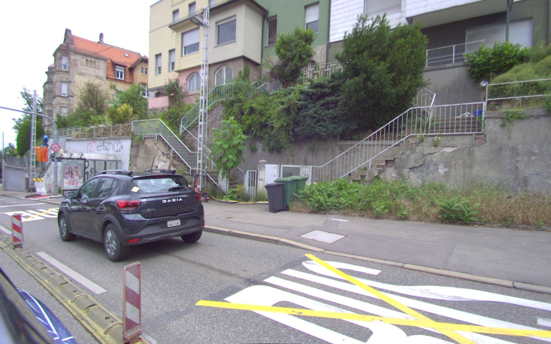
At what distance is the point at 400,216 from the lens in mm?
7445

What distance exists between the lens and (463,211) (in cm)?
661

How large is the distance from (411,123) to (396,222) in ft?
19.5

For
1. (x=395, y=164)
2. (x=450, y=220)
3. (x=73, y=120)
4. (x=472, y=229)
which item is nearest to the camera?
(x=472, y=229)

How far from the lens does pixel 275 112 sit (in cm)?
1357

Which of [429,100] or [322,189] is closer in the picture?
[322,189]

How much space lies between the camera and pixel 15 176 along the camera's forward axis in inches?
1275

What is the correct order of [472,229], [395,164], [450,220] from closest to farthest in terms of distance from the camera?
[472,229], [450,220], [395,164]

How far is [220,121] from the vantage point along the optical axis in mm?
15887

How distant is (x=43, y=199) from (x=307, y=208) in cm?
1911

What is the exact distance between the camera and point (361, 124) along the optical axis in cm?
1115

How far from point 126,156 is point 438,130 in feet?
55.5

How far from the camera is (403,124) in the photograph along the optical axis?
36.1 feet

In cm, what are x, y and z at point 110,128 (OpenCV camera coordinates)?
(-1167, -300, 2072)

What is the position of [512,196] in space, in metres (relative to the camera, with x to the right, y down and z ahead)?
(5.25, 0.54, 6.23)

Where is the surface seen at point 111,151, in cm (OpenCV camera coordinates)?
(-1075, -128, 1924)

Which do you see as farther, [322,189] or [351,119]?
[351,119]

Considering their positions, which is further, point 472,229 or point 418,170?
point 418,170

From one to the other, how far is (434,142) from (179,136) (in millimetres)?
13719

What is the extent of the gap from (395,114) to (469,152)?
10.3 feet

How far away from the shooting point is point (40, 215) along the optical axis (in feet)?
37.0

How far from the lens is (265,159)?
14.1 m

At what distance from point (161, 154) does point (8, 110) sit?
11646mm
